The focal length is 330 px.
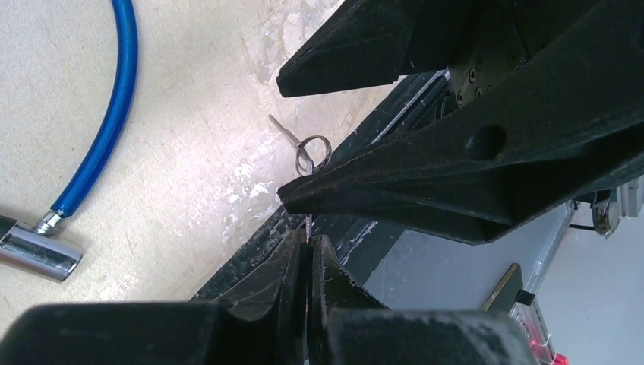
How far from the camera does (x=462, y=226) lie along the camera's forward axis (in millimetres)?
121

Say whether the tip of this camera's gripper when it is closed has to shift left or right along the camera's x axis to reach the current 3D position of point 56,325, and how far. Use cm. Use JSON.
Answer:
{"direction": "left", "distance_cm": 1.8}

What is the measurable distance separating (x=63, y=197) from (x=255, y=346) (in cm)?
22.2

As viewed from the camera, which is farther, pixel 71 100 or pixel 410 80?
pixel 410 80

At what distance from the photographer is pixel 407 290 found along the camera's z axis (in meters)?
0.444

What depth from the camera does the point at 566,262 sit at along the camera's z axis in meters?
2.156

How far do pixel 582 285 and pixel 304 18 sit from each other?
2504 mm

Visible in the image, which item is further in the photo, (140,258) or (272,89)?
(272,89)

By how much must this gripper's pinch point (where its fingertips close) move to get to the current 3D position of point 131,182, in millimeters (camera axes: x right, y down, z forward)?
(-136, -26, 89)

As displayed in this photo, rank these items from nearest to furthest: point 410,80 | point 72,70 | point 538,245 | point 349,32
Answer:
point 349,32 < point 72,70 < point 410,80 < point 538,245

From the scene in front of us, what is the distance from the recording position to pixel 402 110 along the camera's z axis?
1.350 feet

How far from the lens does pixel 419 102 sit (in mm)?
423

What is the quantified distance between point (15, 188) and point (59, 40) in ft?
0.317

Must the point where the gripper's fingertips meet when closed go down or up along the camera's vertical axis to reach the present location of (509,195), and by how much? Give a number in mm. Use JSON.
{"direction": "up", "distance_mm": 21}

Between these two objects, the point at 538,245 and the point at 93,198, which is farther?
the point at 538,245

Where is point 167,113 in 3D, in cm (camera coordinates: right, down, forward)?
(-12.1, -5.4, 24.7)

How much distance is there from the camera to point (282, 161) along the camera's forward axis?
31.3 cm

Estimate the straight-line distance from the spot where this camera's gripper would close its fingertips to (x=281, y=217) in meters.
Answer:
0.177

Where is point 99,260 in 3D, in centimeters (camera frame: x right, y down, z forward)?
(-16.3, 5.4, 23.1)

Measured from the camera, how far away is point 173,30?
9.56 inches

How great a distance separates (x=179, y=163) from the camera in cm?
25.6

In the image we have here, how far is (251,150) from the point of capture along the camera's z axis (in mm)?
293

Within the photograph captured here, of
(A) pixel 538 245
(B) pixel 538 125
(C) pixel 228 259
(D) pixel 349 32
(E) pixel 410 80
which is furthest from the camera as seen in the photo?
(A) pixel 538 245

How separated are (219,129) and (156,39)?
78mm

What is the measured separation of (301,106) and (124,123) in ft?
0.497

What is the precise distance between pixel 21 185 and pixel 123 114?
0.240ft

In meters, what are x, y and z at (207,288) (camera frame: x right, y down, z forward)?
(-0.104, 0.090, 0.283)
